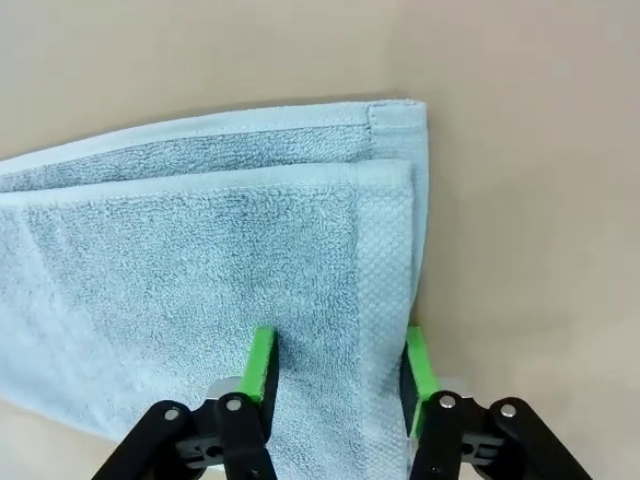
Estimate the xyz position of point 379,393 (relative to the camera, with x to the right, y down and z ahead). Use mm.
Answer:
(22, 58, 142)

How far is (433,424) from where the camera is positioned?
0.296 feet

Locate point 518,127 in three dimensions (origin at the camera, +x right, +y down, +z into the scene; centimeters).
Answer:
(6.4, -3.7, 11.4)

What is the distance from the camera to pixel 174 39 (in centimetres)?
12.4

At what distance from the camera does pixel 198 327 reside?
0.497ft

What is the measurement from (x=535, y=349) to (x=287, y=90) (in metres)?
0.138

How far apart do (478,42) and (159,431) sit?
145mm

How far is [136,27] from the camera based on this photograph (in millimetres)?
124

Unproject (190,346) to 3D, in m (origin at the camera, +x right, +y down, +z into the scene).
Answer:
(-0.054, 0.044, 0.155)

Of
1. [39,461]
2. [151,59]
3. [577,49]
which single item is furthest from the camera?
[39,461]

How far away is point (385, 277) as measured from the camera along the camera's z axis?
126mm

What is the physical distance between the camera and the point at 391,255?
12.3 centimetres

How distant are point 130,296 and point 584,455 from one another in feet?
0.805

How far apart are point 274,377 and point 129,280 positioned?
7.6 centimetres

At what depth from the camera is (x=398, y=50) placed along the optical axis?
4.46 inches

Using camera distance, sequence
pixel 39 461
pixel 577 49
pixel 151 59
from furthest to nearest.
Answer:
pixel 39 461 → pixel 151 59 → pixel 577 49

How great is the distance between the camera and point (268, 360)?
0.123m

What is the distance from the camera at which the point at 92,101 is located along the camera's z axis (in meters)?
0.138

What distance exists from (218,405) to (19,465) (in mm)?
487

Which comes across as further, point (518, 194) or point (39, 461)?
point (39, 461)

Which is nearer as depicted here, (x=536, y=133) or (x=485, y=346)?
(x=536, y=133)

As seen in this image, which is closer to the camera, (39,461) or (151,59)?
(151,59)

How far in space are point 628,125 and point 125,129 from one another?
0.612 feet
